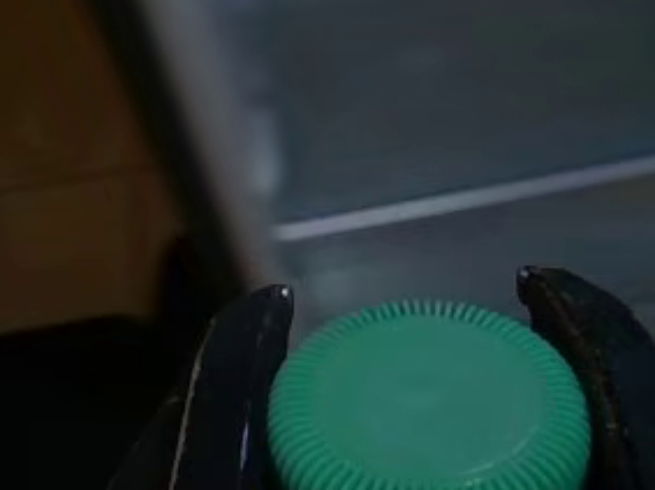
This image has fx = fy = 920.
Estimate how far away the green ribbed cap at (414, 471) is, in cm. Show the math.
Actual size ≈ 2.5 cm
Edges: (276, 471), (584, 471)
Size in the image = 584 - 276 = 308 px
Distance = focal length × actual size / size in the image = 920 × 2.5 / 308 = 7.5 cm
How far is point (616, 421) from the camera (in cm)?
7.7
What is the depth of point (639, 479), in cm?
7.1
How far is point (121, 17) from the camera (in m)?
0.41
